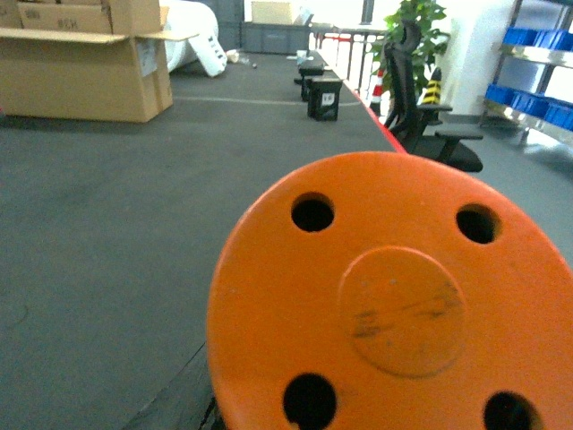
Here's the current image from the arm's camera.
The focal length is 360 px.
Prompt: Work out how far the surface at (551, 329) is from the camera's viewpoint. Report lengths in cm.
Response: Approx. 6.4 cm.

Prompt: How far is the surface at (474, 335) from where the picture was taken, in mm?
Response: Approx. 65 mm.

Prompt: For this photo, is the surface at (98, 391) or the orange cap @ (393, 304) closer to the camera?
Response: The orange cap @ (393, 304).

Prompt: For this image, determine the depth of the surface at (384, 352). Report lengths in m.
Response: Approx. 0.065 m.

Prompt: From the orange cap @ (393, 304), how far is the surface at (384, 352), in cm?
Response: Approx. 0.9 cm.

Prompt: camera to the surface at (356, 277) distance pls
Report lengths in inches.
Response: Approx. 2.8 in.

